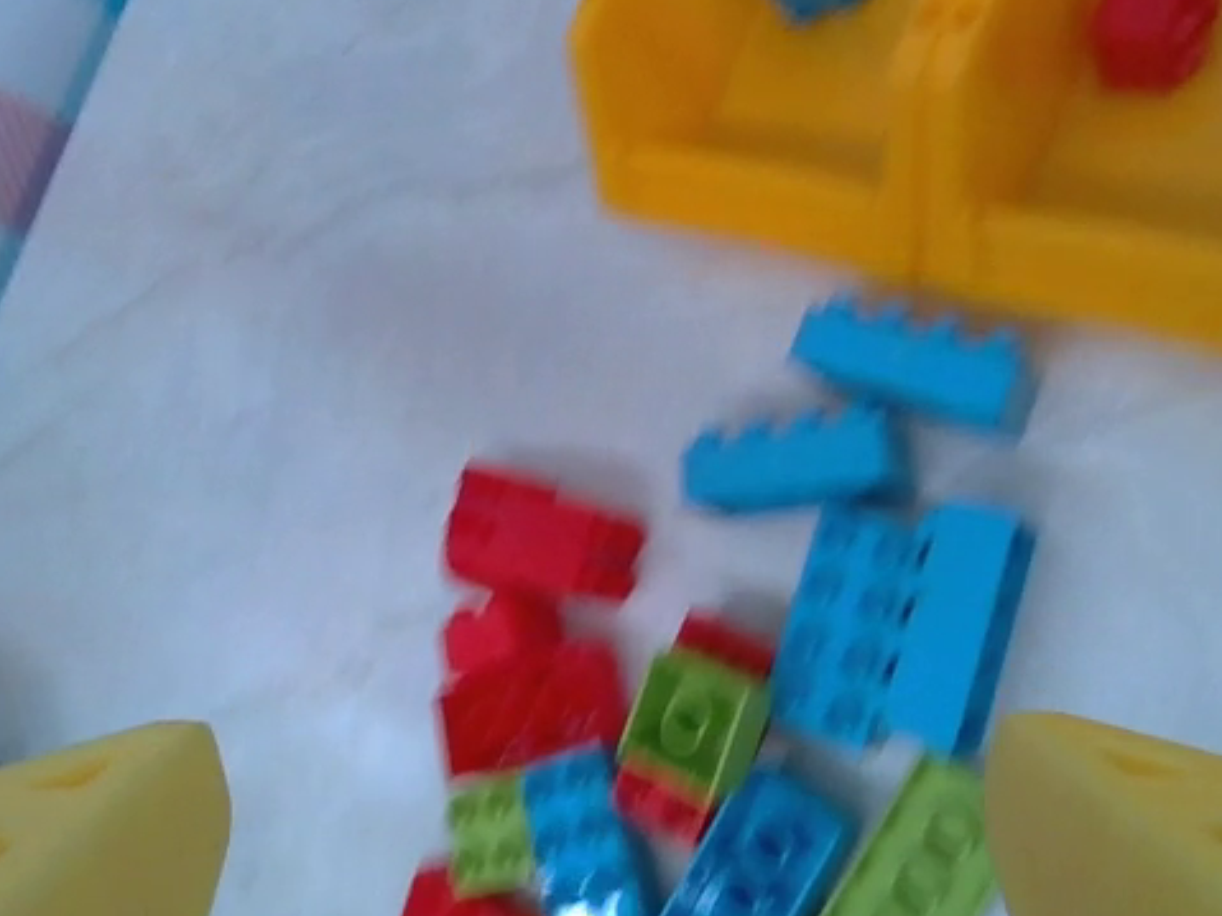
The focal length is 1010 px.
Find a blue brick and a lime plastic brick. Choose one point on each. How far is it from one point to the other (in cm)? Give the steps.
Blue brick: pixel (871, 350), depth ~ 28.9 cm
Lime plastic brick: pixel (906, 904), depth ~ 26.2 cm
Offset across the image ~ 14.7 cm
Depth offset = 28.9 - 26.2 = 2.7 cm
Straight-line distance = sqrt(offset across the image**2 + depth offset**2) = sqrt(14.7**2 + 2.7**2) = 14.9 cm
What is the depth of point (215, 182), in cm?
55.6
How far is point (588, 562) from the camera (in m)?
0.33
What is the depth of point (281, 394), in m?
0.48
